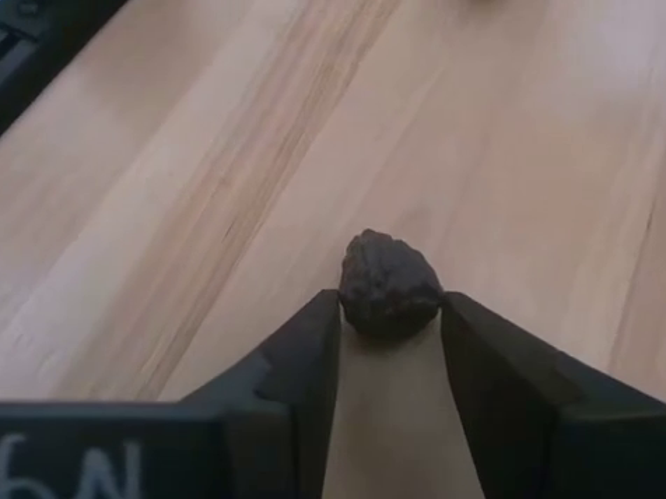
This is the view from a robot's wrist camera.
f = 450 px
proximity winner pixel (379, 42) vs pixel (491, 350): pixel (491, 350)
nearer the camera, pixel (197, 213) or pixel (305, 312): pixel (305, 312)
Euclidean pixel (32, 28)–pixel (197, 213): 3.6 in
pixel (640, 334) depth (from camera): 4.2 in
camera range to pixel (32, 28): 6.0 in
